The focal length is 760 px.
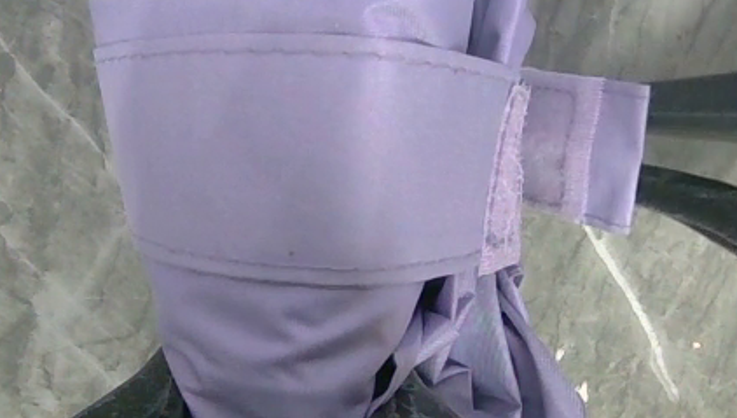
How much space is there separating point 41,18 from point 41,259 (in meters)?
0.045

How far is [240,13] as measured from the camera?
9.1 centimetres

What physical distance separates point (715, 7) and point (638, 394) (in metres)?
0.100

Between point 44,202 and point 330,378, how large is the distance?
7.7 cm

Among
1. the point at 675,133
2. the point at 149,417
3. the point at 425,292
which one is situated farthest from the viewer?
the point at 675,133

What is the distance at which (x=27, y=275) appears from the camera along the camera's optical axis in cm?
14.1

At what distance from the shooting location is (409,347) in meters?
0.105

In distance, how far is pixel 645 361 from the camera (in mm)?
203

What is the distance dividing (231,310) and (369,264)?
18 mm

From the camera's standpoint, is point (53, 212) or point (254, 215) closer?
point (254, 215)

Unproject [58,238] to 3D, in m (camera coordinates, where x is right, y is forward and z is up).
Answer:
(-0.060, 0.141, -0.006)

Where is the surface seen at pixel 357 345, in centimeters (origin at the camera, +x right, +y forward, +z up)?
(-0.2, 9.4, -1.7)

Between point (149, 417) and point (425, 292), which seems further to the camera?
point (425, 292)

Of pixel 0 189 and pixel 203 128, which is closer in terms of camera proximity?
pixel 203 128

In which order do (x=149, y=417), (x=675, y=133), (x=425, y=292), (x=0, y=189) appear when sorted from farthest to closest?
1. (x=675, y=133)
2. (x=0, y=189)
3. (x=425, y=292)
4. (x=149, y=417)

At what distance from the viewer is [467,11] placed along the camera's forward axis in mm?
105

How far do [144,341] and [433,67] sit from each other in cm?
9.1

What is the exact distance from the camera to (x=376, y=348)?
96 mm

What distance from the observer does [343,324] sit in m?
0.092

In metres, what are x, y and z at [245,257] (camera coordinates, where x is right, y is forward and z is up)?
(-0.015, 0.092, -0.006)

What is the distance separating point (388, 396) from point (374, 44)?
0.045 metres

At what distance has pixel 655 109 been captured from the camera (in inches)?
5.74

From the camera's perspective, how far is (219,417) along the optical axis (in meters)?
0.091
